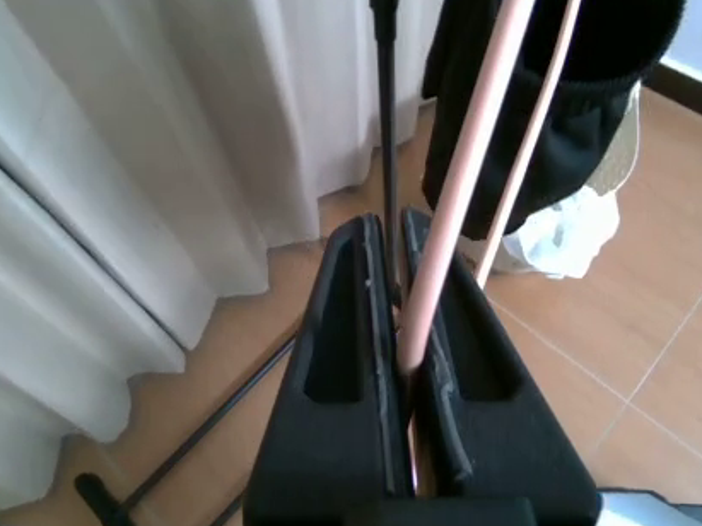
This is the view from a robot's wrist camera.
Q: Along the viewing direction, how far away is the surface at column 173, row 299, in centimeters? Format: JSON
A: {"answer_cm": 110.6}
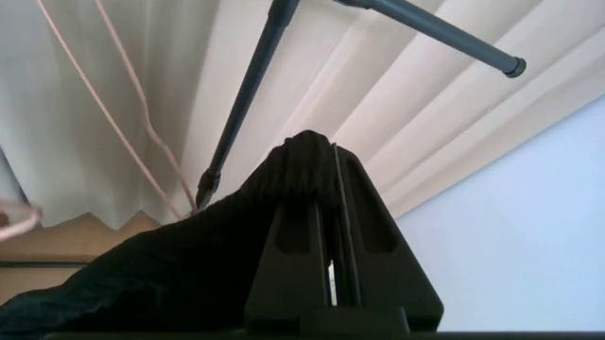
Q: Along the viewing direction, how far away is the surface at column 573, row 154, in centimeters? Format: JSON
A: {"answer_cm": 58.0}
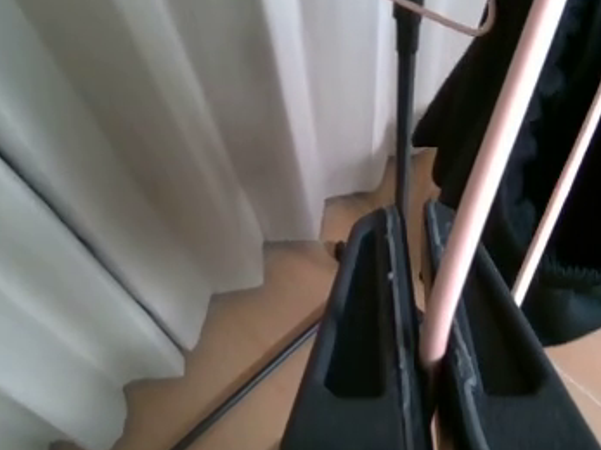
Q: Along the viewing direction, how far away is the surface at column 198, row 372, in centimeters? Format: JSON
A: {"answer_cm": 127.0}
